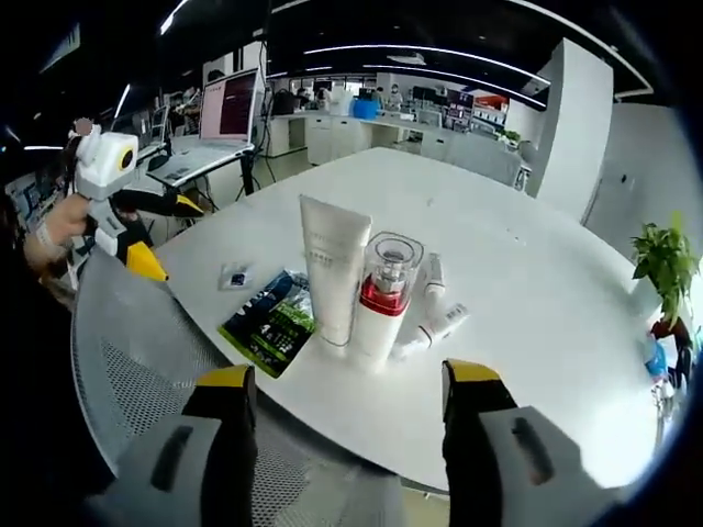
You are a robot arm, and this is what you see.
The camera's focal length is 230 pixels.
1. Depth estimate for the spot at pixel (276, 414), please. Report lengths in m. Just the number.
0.200
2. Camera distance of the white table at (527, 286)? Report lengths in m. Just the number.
0.364
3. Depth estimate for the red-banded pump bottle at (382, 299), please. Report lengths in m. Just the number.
0.167
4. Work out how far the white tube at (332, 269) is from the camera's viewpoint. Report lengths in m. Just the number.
0.178
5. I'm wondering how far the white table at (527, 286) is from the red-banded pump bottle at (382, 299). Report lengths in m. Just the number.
0.389
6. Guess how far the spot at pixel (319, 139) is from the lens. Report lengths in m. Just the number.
2.798
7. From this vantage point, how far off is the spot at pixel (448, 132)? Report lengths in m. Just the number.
2.402
